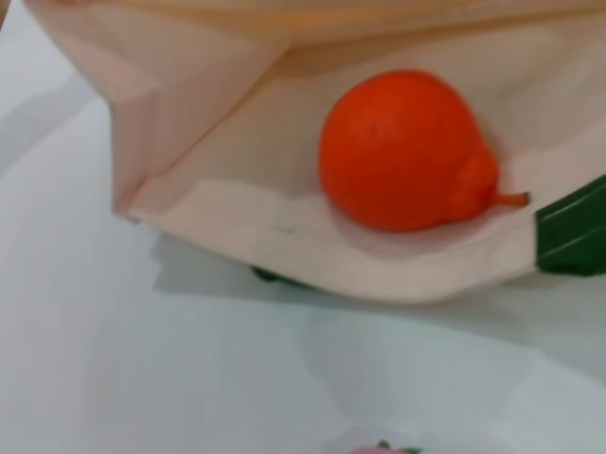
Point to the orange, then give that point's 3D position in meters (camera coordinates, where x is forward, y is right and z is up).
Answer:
(406,152), at (0.264, 0.045, 0.035)

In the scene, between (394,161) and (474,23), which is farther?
(474,23)

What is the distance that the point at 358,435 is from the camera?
0.238 m

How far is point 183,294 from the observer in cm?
30.6

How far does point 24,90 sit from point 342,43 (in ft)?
0.907

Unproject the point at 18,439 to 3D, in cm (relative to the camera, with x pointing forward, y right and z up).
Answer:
(26.5, -13.3, -9.7)

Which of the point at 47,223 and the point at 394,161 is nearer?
the point at 394,161

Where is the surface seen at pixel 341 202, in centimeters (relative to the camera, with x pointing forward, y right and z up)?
(29.2, 1.6, 1.3)

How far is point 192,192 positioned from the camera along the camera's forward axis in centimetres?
33.1

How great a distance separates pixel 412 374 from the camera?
0.827 feet

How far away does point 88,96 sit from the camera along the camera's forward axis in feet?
1.522

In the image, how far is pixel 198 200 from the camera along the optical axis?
32.7 cm

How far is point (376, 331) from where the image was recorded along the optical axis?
10.61 inches

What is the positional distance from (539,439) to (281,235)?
0.504 feet

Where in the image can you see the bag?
[190, 85]

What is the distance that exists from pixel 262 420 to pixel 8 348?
14.8 cm

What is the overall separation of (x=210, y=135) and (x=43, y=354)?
0.159 meters

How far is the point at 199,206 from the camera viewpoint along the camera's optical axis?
1.060ft
